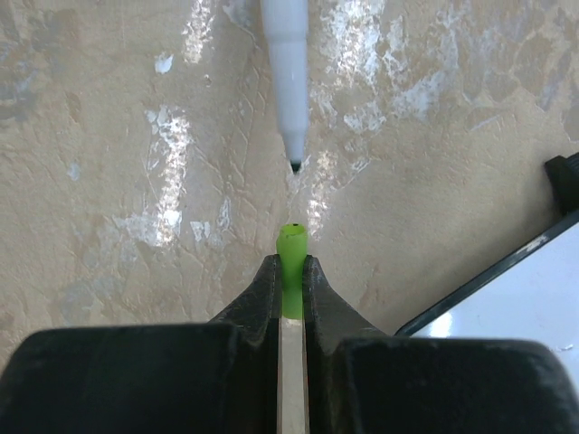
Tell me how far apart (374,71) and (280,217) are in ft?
0.294

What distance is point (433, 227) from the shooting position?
0.196m

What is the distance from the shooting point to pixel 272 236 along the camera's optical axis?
0.190 meters

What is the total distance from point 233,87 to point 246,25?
0.100ft

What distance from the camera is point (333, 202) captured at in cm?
19.0

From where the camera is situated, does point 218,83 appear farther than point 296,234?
Yes

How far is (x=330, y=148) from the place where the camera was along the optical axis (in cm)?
18.6

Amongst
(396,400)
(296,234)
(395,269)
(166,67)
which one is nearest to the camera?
(396,400)

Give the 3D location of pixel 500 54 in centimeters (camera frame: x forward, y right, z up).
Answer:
(18.6, 10.8, 8.9)

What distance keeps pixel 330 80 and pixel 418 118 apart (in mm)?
51

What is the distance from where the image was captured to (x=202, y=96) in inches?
6.99

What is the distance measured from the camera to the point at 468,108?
0.619ft

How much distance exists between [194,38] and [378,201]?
12.4 cm

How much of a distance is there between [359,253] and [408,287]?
3.5 centimetres

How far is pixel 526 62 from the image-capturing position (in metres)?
0.188

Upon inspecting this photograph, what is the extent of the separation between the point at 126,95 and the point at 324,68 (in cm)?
10.0

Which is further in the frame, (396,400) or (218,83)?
(218,83)

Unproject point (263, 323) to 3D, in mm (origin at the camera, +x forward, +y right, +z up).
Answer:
(78, -7, -22)

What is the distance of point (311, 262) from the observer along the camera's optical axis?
13.6cm

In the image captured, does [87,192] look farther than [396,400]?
Yes

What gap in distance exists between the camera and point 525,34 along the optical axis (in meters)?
0.186

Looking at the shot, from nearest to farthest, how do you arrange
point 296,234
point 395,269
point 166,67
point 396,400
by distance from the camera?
1. point 396,400
2. point 296,234
3. point 166,67
4. point 395,269

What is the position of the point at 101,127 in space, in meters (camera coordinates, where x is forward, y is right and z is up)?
(0.176, -0.097, 0.048)
